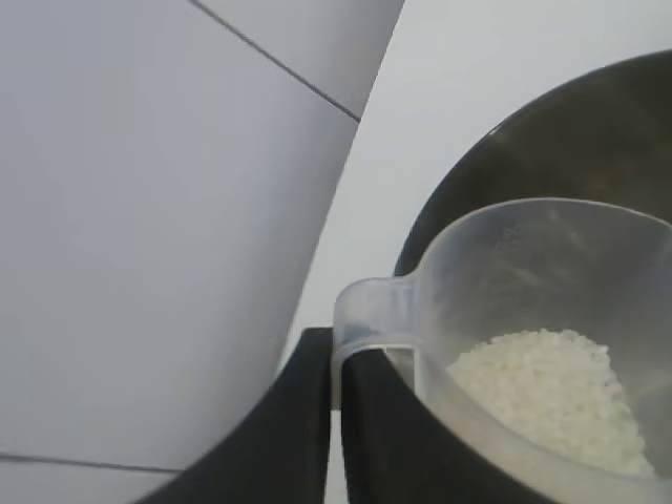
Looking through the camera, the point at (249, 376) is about 21.8 in away.
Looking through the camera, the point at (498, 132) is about 9.8 in away.
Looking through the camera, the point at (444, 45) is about 17.7 in away.
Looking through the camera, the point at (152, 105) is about 19.1 in away.
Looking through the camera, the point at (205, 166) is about 20.4 in away.
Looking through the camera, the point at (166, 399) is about 19.7 in away.
